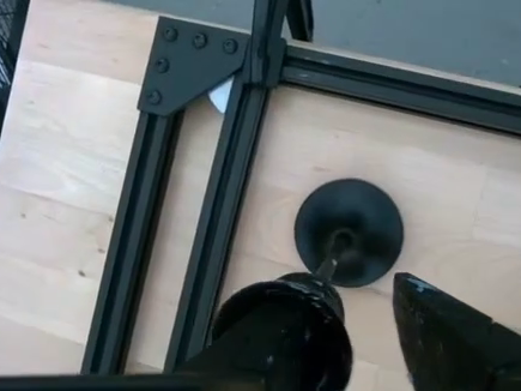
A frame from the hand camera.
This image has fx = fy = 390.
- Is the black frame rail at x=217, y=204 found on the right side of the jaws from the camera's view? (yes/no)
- No
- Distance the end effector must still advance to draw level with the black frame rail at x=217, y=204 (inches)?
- Something like 5.4 in.
